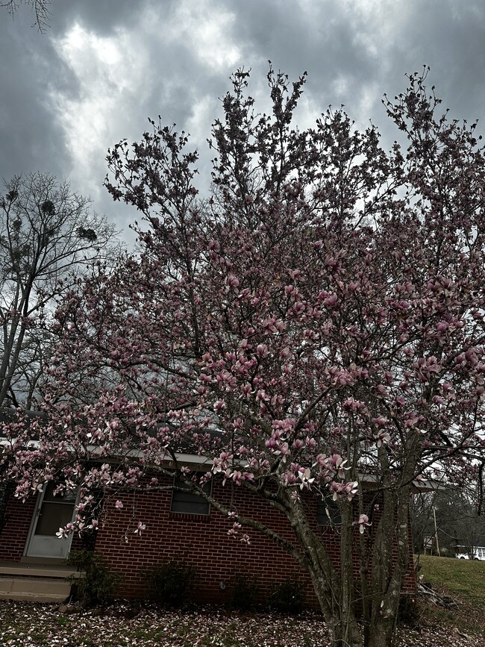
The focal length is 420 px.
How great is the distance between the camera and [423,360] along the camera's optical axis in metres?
3.11

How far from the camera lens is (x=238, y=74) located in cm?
611

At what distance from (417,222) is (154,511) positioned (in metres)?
7.09

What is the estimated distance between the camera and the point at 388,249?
5.52 meters

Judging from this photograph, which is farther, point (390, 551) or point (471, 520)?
point (471, 520)

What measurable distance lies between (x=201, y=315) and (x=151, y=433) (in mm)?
4562

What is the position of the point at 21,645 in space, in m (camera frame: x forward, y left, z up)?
(5.38, 2.85, -4.14)

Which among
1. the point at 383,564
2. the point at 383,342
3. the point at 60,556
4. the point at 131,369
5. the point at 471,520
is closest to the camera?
the point at 383,342

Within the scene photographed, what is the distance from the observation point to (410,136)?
6191 mm

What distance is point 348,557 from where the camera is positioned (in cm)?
433

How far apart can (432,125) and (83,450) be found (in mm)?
6343

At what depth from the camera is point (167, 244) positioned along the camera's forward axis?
5.85 meters

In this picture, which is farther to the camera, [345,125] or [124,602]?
[124,602]

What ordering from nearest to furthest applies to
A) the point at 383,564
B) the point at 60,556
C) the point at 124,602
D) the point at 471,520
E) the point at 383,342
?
the point at 383,342 → the point at 383,564 → the point at 124,602 → the point at 60,556 → the point at 471,520

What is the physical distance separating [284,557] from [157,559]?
2510 mm

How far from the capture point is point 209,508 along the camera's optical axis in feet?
28.0

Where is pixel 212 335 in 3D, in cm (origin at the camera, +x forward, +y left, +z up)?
(520, 38, -15)

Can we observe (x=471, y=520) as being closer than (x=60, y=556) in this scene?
No

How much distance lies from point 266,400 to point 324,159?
4.46 meters

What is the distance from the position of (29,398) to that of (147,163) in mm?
6035

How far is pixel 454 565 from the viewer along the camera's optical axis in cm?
1725

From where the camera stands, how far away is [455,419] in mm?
5164

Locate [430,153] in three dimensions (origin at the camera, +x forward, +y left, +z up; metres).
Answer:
(6.02, -2.71, 2.45)
